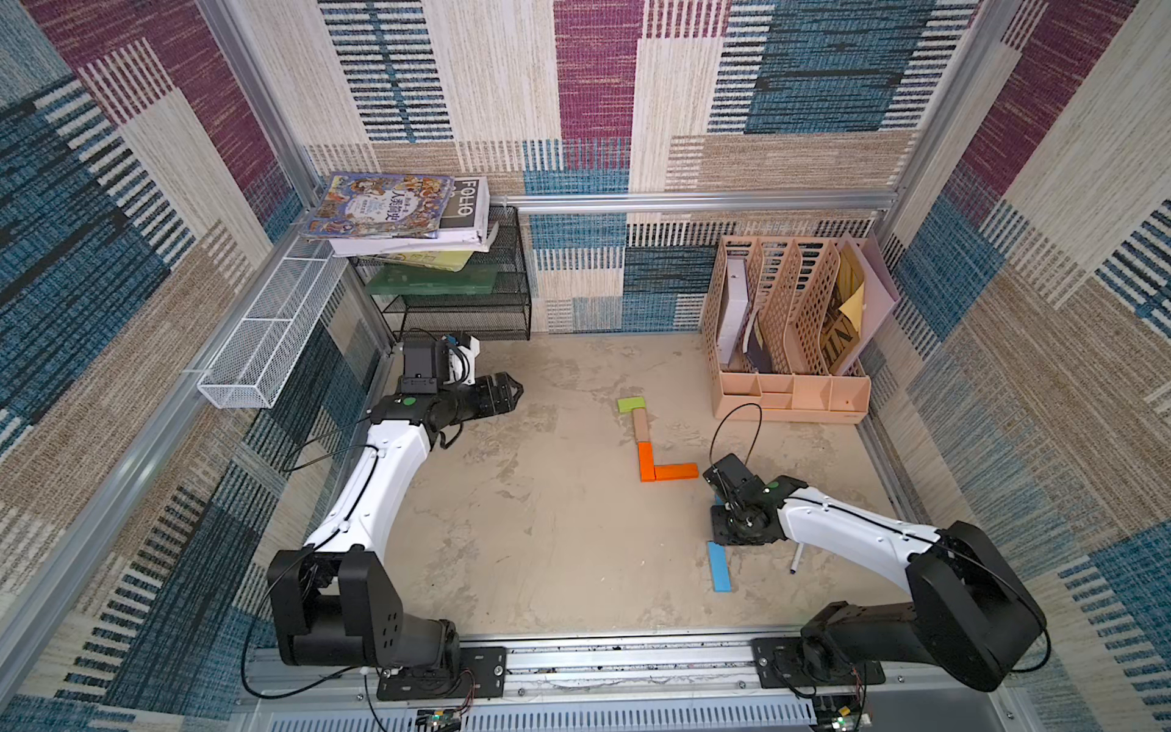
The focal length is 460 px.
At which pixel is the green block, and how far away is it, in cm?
(626, 405), 107.4 cm
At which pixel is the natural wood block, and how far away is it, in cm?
(639, 414), 105.7 cm
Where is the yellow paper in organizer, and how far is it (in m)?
(853, 308), 0.914 m
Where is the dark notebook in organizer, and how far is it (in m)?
(762, 358), 1.125 m
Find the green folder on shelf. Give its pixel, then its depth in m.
(402, 279), 0.995 m
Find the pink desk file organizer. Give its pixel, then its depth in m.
(788, 324), 1.227 m
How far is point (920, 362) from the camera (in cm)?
94.1
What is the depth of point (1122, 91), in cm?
56.7
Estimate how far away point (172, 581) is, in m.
0.628
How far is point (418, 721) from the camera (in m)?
0.724
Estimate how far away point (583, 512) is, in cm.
93.5
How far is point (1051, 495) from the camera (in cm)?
66.9
